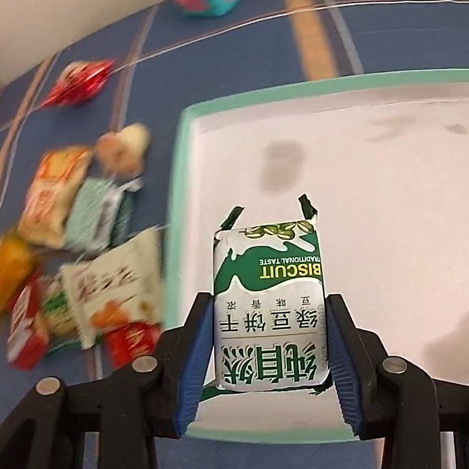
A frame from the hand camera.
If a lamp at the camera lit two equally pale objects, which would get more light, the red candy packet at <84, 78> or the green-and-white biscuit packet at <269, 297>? The green-and-white biscuit packet.
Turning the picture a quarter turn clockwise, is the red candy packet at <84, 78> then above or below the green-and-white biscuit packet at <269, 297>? Above.
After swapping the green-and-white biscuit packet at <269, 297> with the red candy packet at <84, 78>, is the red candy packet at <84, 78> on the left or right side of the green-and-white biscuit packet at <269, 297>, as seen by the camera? Right.
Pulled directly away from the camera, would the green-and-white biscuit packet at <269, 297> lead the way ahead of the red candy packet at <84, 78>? No.
